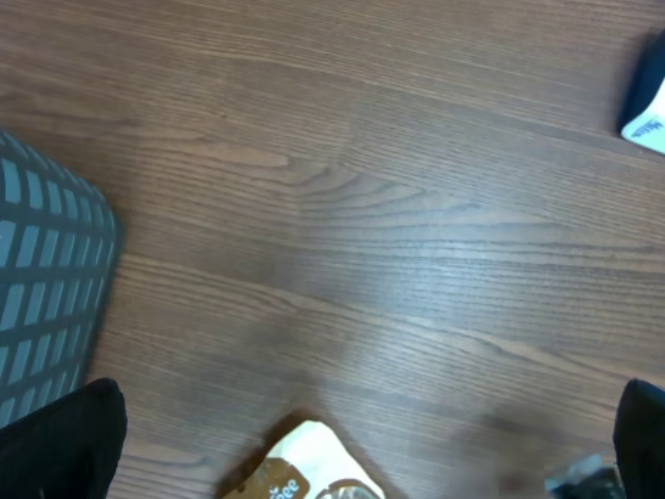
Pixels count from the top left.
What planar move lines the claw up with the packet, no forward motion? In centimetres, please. left by 4.7 cm; down by 27.8 cm
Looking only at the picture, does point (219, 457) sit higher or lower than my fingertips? lower
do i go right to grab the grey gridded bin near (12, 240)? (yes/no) no
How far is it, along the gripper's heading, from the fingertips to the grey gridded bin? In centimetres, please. 15.0 cm
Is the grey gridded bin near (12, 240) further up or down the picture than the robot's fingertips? up
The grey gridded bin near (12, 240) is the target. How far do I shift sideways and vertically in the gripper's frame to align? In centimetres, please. left by 18.7 cm; down by 3.5 cm
